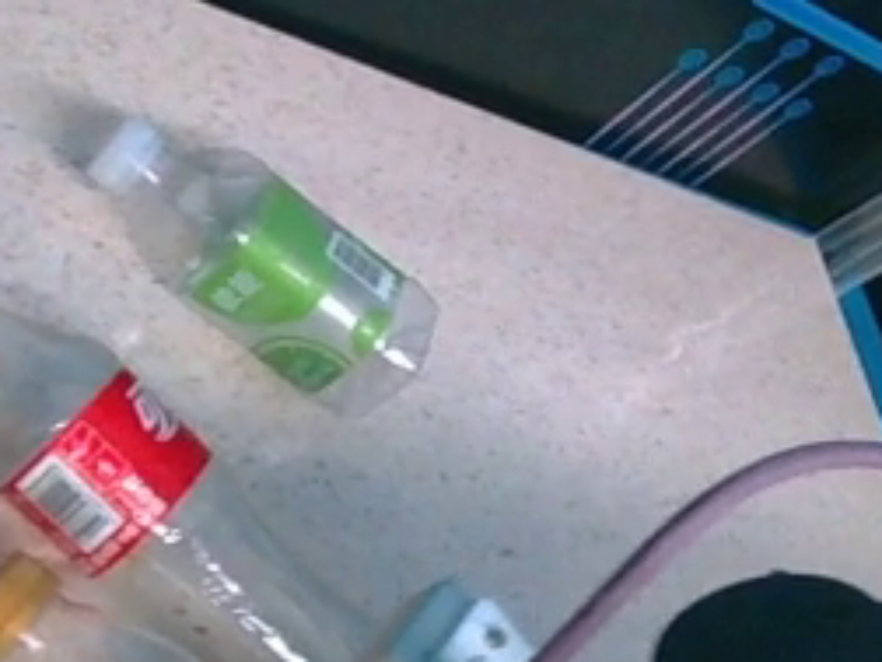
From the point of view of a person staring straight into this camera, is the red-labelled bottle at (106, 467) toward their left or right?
Right

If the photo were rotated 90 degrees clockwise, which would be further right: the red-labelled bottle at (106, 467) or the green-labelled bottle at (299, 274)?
The green-labelled bottle

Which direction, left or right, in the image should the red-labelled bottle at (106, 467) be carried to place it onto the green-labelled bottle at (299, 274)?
Right

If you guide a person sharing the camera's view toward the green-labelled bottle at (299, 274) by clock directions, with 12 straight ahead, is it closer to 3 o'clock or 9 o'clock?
9 o'clock

